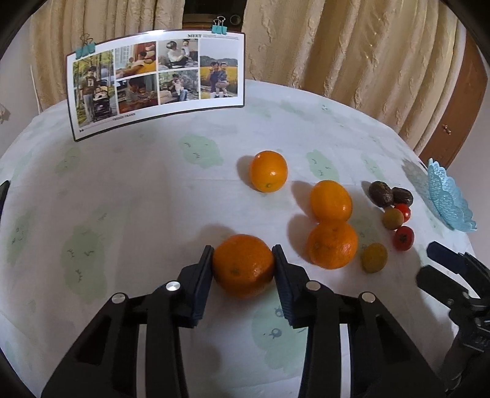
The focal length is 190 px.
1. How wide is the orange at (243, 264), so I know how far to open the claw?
Close to 1.5in.
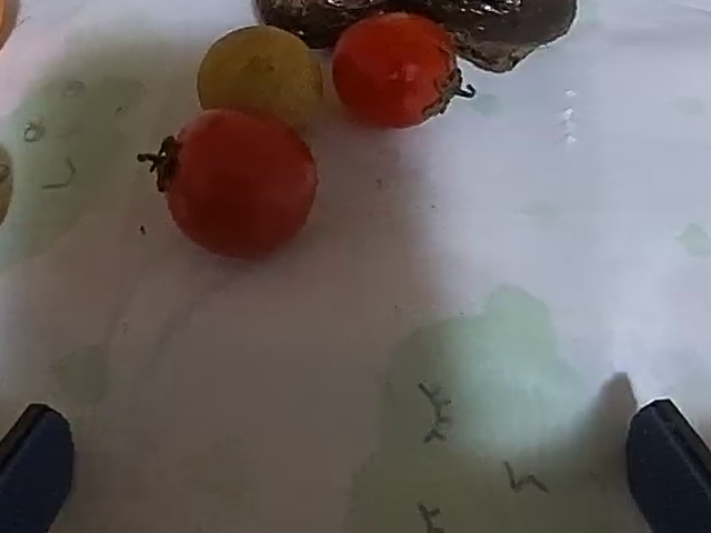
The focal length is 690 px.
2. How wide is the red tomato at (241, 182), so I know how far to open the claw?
Close to 1.1in.
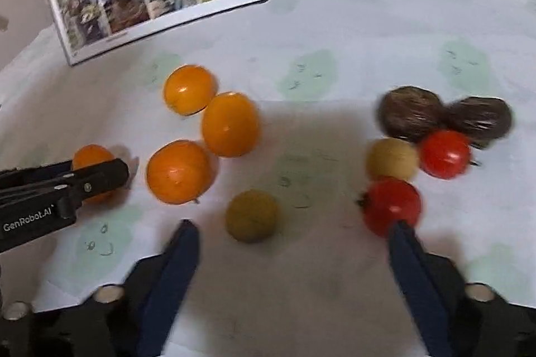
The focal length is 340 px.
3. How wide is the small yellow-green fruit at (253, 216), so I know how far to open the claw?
Close to 1.1in.
